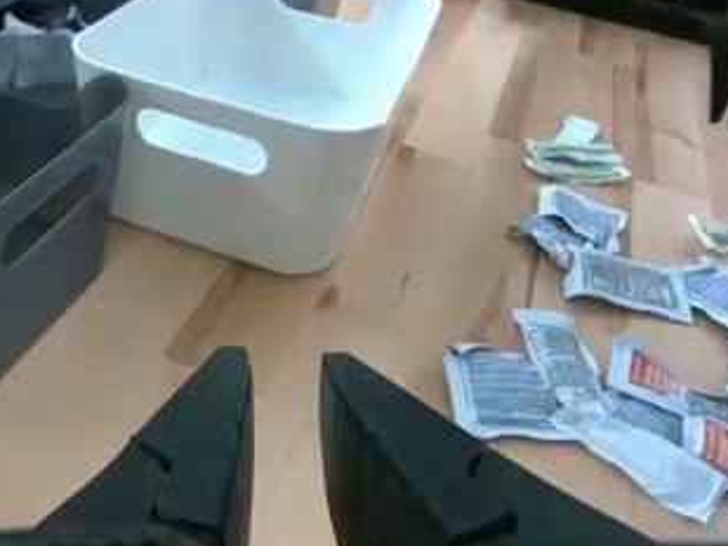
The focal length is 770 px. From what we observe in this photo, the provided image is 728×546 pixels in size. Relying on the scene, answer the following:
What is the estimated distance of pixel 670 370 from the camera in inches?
14.35

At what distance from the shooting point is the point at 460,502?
68 mm

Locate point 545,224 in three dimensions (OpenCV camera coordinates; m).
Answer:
(0.093, -0.026, 0.428)

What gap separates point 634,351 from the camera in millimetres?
358

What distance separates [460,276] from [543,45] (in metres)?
0.330

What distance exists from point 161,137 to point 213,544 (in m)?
0.286

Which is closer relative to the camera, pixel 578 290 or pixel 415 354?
pixel 415 354

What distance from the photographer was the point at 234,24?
0.472 m

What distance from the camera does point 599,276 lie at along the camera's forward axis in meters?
0.401

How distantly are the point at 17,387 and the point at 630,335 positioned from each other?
26.4cm

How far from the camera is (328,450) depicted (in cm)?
10.0

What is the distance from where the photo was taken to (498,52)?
61.7cm

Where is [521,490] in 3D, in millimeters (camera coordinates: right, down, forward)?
(13, 19, 71)

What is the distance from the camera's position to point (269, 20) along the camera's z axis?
47.5cm

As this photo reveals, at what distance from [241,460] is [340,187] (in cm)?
26.1

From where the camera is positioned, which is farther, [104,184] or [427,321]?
[427,321]

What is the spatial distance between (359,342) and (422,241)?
87 mm

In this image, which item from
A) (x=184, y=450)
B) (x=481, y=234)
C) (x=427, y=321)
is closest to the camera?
(x=184, y=450)

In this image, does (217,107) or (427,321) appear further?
(427,321)

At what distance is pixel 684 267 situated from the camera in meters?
0.424

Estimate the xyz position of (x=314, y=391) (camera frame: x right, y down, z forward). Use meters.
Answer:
(-0.021, 0.047, 0.308)

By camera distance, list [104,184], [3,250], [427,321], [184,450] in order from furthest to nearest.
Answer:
[427,321] > [104,184] > [3,250] > [184,450]

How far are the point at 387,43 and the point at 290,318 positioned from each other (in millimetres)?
209
